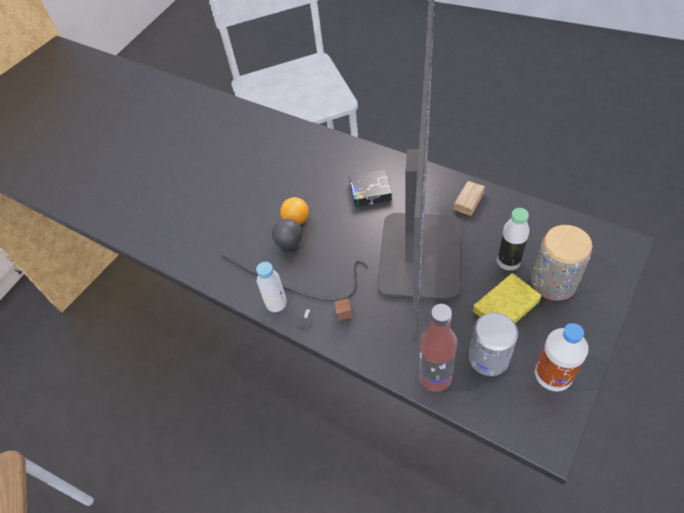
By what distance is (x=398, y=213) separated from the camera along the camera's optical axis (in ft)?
4.245

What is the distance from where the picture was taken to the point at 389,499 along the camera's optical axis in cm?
182.2

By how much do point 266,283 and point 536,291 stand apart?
536mm

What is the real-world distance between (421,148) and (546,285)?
47.2 centimetres

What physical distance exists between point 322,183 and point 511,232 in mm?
485

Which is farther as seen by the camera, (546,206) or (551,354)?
(546,206)

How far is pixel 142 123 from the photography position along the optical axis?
1582mm

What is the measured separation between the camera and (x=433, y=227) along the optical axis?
1.260 metres

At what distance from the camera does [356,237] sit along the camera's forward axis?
4.188 feet

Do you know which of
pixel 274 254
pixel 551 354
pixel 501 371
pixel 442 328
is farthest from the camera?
pixel 274 254

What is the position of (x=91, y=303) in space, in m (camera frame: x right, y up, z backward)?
(-1.040, -0.194, -2.384)

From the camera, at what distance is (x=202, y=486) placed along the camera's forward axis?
6.226ft

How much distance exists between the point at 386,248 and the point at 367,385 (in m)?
0.950

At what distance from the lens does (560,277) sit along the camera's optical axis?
1.069 m

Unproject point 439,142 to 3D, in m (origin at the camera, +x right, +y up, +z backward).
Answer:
(0.468, 0.551, -2.768)

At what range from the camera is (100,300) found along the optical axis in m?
2.388

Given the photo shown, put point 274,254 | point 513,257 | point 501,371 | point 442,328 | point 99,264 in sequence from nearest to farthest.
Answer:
point 442,328, point 501,371, point 513,257, point 274,254, point 99,264

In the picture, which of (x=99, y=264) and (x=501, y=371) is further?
(x=99, y=264)

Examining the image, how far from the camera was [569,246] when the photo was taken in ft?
3.424

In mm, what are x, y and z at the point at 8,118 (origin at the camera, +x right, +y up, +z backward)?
(-961, 397, -1650)

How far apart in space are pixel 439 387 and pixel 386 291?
231 mm

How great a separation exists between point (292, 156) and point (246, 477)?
1103 mm

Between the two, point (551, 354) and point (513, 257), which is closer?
point (551, 354)
